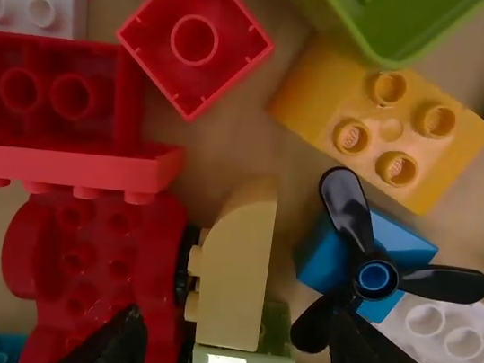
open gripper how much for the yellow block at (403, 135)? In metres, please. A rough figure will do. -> 0.03 m
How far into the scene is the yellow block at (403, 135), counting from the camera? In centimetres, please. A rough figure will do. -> 10 cm
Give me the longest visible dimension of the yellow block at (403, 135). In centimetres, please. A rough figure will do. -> 6 cm
